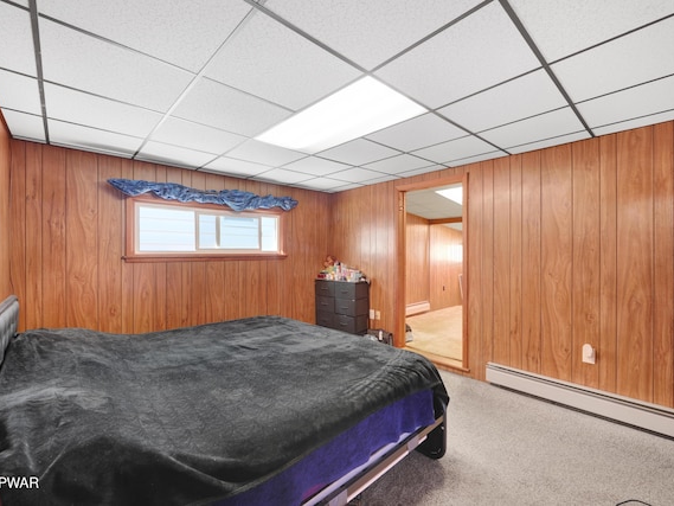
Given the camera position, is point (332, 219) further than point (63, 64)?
Yes

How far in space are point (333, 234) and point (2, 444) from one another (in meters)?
4.66

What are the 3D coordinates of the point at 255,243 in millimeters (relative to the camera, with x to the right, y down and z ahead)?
(-1221, -142, 4603)

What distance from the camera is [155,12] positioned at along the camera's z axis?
1.34 metres

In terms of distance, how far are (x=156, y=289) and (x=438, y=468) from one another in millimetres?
3337

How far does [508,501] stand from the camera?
1.81m

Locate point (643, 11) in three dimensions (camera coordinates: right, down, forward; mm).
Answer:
(1320, -1042, 1377)

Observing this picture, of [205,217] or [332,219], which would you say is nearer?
[205,217]

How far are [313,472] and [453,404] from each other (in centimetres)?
207

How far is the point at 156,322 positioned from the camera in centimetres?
359

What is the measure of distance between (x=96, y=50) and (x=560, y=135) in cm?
347

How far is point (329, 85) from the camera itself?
196cm

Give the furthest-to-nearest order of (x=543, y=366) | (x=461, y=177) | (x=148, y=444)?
(x=461, y=177) → (x=543, y=366) → (x=148, y=444)

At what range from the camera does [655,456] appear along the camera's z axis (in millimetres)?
2233

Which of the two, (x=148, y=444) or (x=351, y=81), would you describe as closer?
(x=148, y=444)

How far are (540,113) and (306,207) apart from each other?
3432 millimetres

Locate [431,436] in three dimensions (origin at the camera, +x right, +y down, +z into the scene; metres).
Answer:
(0.66, 1.28, 2.20)

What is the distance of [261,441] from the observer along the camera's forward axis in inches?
49.8

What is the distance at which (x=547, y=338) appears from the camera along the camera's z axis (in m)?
3.16

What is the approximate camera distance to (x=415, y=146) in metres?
3.07

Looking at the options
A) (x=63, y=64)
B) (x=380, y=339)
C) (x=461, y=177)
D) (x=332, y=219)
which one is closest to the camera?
(x=63, y=64)

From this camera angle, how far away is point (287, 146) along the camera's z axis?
3.07 m

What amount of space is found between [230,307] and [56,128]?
2601 millimetres
